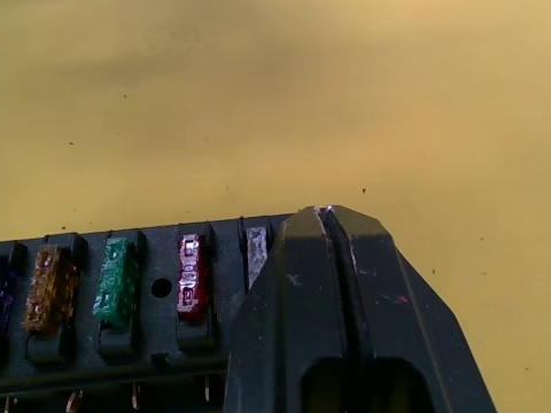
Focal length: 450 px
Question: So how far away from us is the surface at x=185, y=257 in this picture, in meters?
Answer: 0.114

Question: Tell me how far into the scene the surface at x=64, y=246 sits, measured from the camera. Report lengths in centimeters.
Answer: 11.8

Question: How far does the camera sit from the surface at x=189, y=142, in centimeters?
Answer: 16.5

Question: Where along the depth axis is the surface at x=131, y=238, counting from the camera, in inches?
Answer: 4.7

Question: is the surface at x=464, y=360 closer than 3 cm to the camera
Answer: no

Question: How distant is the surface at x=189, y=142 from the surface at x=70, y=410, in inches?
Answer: 3.6

